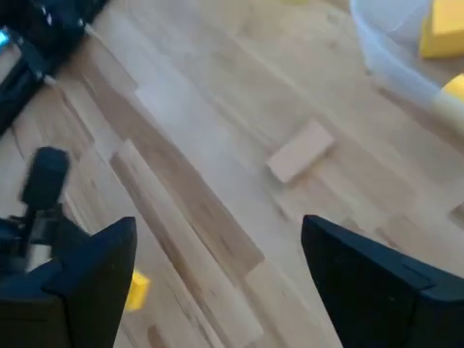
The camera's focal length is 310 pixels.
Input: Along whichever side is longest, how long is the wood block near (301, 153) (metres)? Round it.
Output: 0.06 metres
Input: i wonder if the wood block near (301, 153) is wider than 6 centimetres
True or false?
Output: false
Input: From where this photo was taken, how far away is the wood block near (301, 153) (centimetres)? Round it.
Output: 30 centimetres
